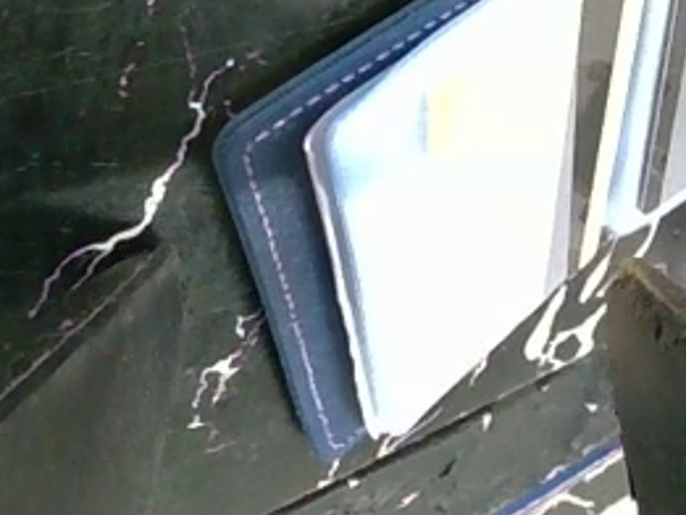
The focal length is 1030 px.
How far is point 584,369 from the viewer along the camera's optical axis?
31.6 centimetres

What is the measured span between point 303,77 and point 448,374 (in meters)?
0.091

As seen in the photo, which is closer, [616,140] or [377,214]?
[377,214]

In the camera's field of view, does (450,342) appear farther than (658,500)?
Yes

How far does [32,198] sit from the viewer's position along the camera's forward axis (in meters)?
0.129

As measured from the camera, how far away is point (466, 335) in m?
0.208

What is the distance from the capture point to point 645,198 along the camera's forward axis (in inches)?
8.82

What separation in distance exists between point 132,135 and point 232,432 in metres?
0.081

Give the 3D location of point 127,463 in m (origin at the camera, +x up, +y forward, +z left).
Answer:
(-0.024, 0.129, 0.026)

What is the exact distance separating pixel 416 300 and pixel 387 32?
0.058 m

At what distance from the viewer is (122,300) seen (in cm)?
12.5

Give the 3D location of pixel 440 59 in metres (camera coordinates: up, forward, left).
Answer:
(0.029, 0.147, -0.014)

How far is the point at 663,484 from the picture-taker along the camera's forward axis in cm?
11.6

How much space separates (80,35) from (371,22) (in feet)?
0.153

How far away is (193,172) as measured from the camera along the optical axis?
144 millimetres

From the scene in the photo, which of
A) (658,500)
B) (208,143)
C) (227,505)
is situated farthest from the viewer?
(227,505)

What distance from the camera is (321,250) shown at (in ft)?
0.540

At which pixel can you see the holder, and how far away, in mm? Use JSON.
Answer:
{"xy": [266, 190], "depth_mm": 148}
